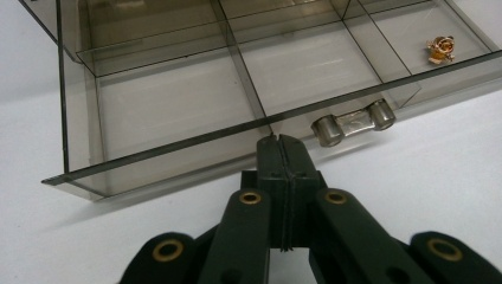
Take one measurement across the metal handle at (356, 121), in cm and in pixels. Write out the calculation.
Physical size ≈ 3.0 cm
Opposite edges: (315, 135), (392, 110)
Size in the image = √((392 − 315)² + (135 − 110)²) = 81 px
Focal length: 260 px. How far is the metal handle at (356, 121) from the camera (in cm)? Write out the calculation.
Distance from the camera = focal length × physical size / size in the image = 260 × 3.0 / 81 = 9.6 cm
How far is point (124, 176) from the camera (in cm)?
8.6
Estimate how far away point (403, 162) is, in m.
0.119
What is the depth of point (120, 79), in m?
0.137
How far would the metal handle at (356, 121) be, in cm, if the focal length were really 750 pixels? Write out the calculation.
Distance from the camera = focal length × physical size / size in the image = 750 × 3.0 / 81 = 27.8 cm
